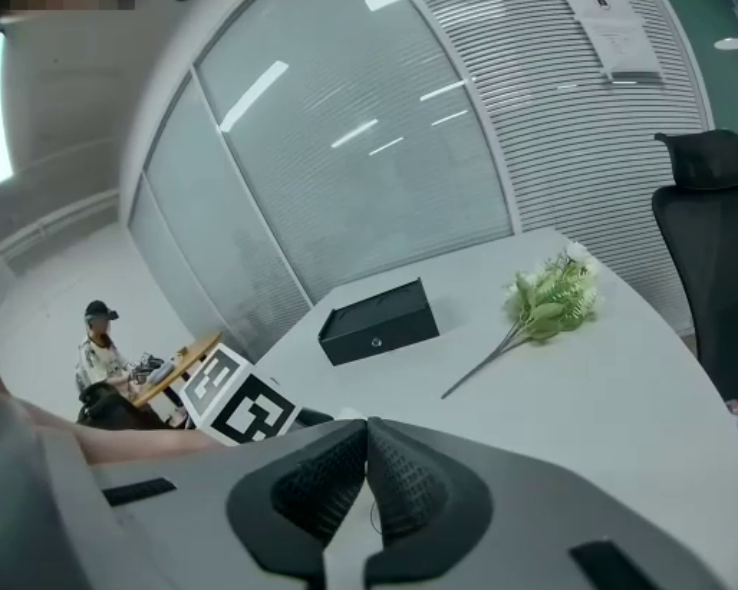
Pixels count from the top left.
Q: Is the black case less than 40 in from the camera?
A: yes
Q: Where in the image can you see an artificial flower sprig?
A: (547, 302)
